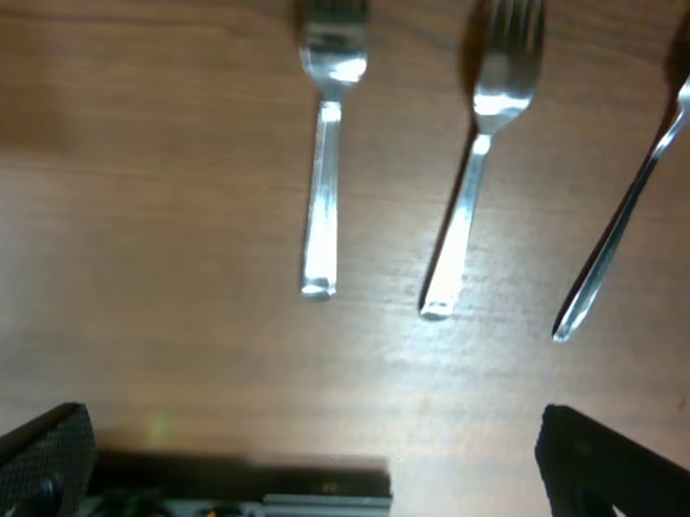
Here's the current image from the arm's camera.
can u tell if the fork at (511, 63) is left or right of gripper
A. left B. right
B
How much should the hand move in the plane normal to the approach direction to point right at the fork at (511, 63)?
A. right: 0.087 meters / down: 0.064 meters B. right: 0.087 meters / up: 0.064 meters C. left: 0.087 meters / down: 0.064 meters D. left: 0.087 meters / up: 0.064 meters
B
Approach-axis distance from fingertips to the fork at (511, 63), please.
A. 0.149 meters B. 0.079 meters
A
